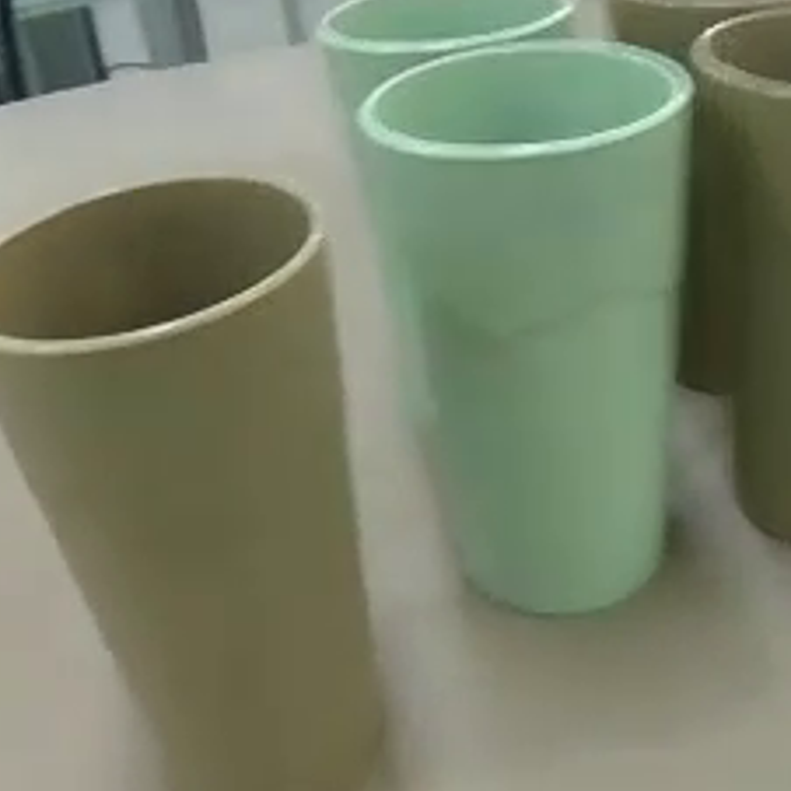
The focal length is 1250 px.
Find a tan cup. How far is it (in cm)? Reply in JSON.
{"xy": [208, 383], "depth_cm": 25.2}
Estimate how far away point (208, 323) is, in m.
0.244
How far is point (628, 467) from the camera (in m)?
0.357
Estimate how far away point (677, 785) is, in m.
0.328
